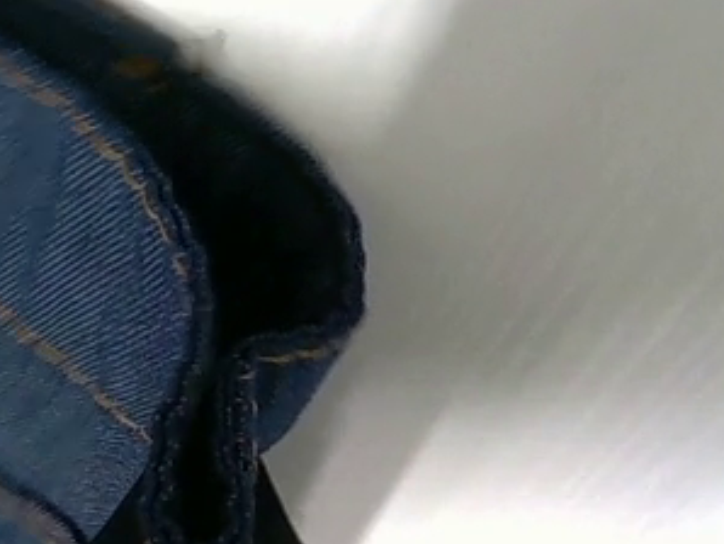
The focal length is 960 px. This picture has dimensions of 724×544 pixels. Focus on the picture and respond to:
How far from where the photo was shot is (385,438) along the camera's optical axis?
0.168 metres

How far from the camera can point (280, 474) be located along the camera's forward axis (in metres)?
0.177

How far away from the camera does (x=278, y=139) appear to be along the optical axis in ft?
0.448

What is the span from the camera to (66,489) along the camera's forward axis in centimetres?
18.1

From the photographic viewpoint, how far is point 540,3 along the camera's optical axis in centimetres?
12.1

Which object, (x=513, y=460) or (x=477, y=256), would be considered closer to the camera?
(x=477, y=256)

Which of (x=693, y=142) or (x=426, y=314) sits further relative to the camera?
(x=426, y=314)

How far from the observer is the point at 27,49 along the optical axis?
134 millimetres

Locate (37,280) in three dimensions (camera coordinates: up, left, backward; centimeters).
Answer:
(-0.1, 5.5, -15.6)

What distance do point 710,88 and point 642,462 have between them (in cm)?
6.7

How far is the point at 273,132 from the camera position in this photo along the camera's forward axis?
0.136 m

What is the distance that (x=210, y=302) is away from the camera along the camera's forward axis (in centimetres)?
15.1

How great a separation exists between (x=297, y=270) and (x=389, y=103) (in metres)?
0.032

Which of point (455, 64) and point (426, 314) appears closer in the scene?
point (455, 64)

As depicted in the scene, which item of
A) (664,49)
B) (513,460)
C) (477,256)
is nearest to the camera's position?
(664,49)

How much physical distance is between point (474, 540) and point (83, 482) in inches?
3.02

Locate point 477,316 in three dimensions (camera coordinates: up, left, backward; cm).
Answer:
(-0.7, -1.7, -15.0)

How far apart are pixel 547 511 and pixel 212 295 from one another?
74 millimetres

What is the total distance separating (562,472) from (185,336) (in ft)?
0.229

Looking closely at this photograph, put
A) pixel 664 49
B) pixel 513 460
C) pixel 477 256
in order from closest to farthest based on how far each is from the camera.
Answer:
1. pixel 664 49
2. pixel 477 256
3. pixel 513 460

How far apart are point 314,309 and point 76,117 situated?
4.6 centimetres

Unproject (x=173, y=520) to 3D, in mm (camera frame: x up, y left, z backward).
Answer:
(-30, 23, -112)

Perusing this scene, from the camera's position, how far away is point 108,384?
0.538ft
